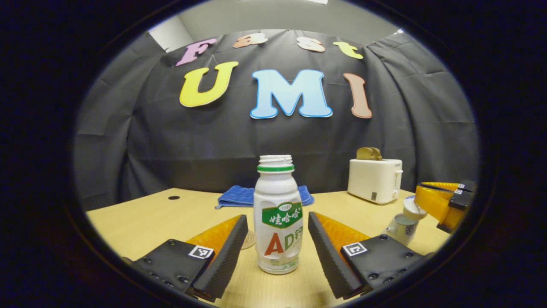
How far does the camera sit from point (x=174, y=75)?
(1) 0.548 meters (2) 0.347 meters
Answer:
(1) 0.548 meters
How far does the camera sit from point (x=243, y=66)?
(1) 0.584 meters (2) 0.239 meters (3) 0.373 meters
Answer:
(1) 0.584 meters
How far does the camera sit from point (x=211, y=250)?
(1) 0.132 meters (2) 0.067 meters
Answer:
(2) 0.067 meters
How far does the camera sit from point (x=207, y=160)?
(1) 0.581 meters (2) 0.234 meters (3) 0.368 meters (4) 0.916 meters
Answer:
(1) 0.581 meters
How far does the camera sit from point (x=229, y=116)?
(1) 0.911 meters (2) 0.580 meters
Answer:
(2) 0.580 meters
How far does the camera sit from point (x=197, y=172)?
(1) 0.153 meters (2) 0.302 meters (3) 0.078 meters (4) 0.596 meters
Answer:
(4) 0.596 meters
